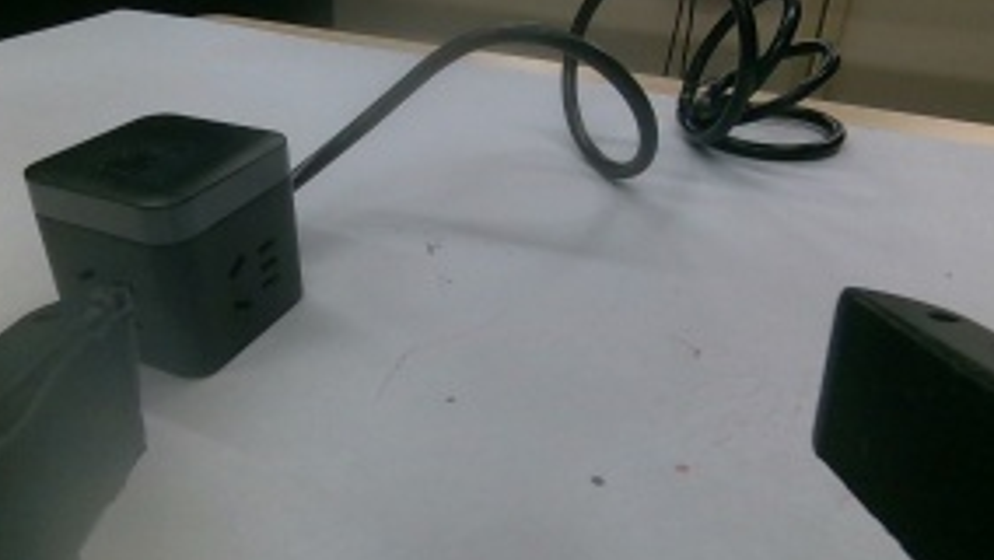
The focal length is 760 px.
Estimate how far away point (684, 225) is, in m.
0.299
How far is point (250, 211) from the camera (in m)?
0.221
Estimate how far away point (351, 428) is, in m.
0.203
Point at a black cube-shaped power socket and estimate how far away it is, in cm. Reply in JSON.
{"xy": [166, 208], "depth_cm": 19.5}
